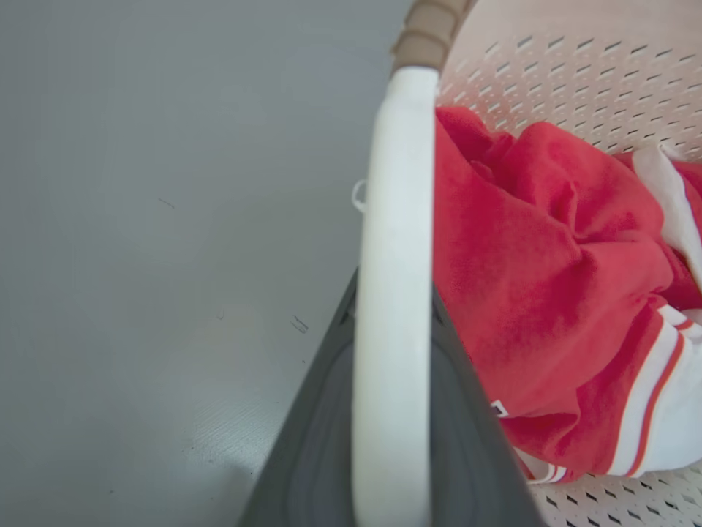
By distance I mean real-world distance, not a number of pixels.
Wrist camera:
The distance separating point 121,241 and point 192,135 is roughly 92 mm.
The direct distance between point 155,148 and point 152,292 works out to 105 mm.
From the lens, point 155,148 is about 269 mm away.
